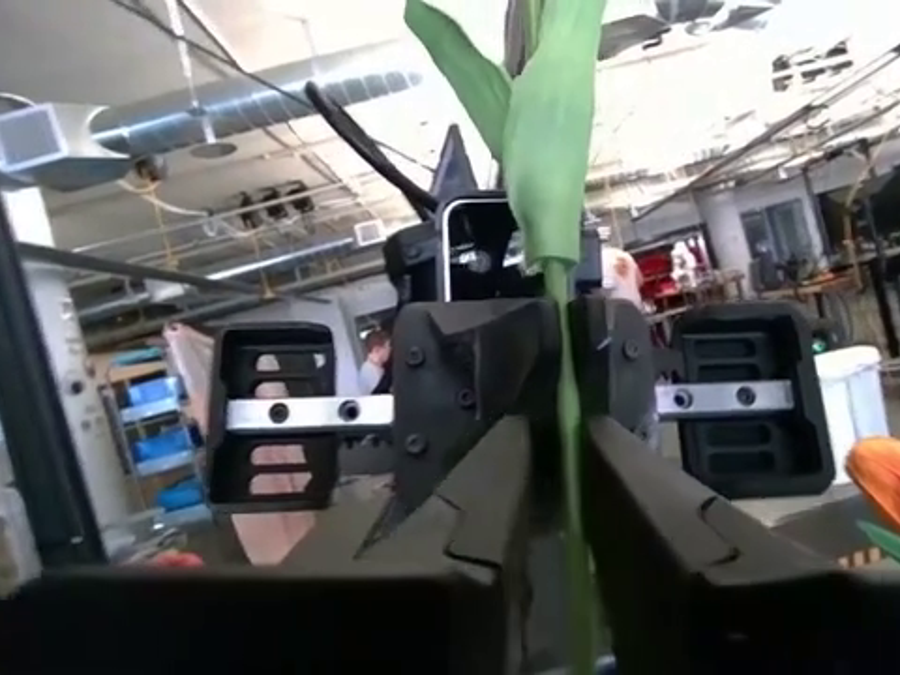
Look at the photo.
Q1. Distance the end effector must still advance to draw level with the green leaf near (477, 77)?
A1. approximately 8 centimetres

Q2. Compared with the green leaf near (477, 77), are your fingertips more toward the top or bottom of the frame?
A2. bottom

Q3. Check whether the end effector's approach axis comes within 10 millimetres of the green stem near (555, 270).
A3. nope

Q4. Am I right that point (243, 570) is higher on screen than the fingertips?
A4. nope

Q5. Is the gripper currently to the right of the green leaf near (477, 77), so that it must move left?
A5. yep

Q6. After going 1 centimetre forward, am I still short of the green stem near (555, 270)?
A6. yep

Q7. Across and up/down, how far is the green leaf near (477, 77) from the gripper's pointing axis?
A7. left: 2 centimetres; up: 6 centimetres

